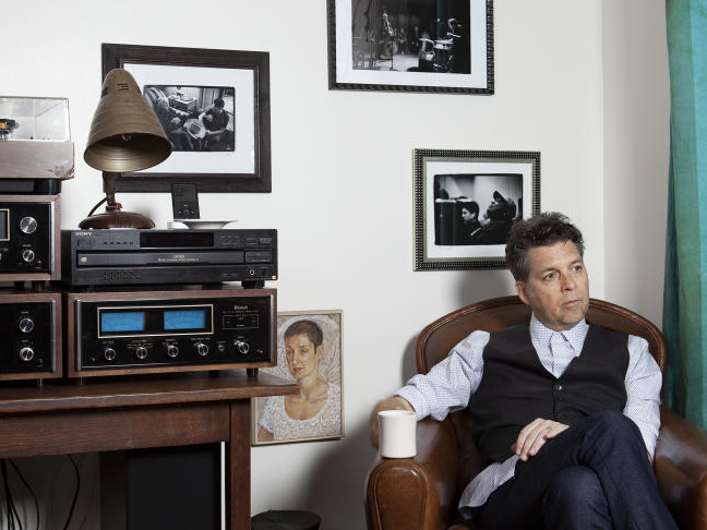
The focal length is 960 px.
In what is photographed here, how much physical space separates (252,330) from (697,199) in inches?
51.4

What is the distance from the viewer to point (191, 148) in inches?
107

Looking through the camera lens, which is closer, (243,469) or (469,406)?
(243,469)

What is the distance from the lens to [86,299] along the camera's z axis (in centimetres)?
199

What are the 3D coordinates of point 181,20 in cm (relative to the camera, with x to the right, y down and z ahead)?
(-49, -69, 271)

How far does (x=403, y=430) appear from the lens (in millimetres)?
2142

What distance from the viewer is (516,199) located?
10.3ft

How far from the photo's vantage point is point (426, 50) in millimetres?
3008

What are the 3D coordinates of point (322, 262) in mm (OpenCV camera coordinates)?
(-94, -8, 2895)

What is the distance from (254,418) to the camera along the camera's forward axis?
9.30 ft

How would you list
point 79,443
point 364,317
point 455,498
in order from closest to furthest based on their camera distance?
point 79,443, point 455,498, point 364,317

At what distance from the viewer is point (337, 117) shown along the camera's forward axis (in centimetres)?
290

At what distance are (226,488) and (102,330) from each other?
43 cm

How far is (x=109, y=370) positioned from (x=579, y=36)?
2.01 metres

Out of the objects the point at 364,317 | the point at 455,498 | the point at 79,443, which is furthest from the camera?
the point at 364,317

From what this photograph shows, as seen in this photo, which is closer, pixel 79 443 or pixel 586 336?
pixel 79 443

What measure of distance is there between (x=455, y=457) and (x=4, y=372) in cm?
117

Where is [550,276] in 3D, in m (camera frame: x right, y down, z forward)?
(0.51, 0.03, 2.54)

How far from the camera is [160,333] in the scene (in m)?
2.06

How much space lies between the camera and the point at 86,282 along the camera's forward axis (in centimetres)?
201

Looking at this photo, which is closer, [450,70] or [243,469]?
[243,469]

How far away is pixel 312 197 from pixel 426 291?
0.48 metres

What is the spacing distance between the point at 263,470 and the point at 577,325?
3.31 feet
